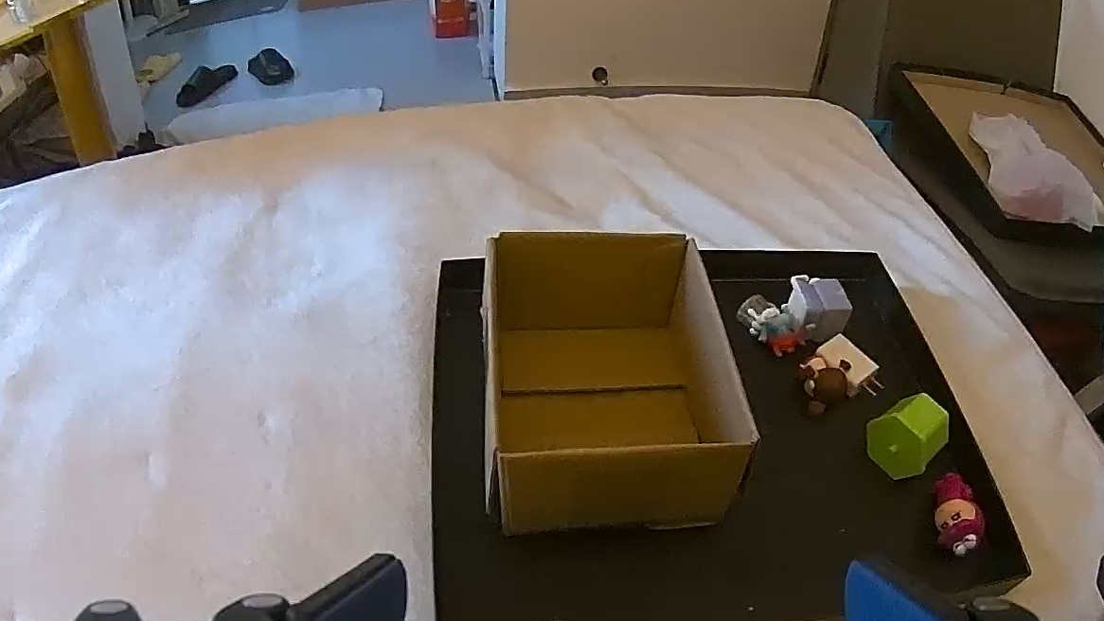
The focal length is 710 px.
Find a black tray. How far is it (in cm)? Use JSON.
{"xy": [759, 576], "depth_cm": 46.6}
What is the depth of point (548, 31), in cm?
171.7
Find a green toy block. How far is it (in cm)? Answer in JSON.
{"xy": [907, 434], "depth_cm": 50.6}
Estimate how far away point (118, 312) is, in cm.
58.5
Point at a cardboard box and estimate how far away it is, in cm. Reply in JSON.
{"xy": [617, 414], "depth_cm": 53.0}
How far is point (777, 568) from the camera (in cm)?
47.0
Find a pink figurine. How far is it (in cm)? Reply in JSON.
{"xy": [959, 521], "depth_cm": 47.5}
